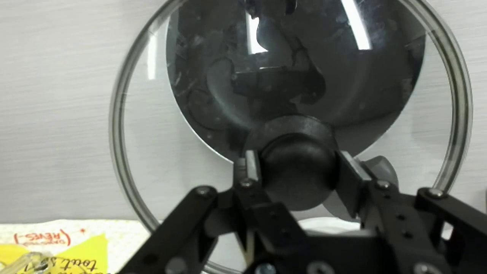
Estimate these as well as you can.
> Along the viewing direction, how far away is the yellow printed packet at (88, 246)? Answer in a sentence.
The distance from the camera to the yellow printed packet at (88, 246) comes out to 18.8 inches.
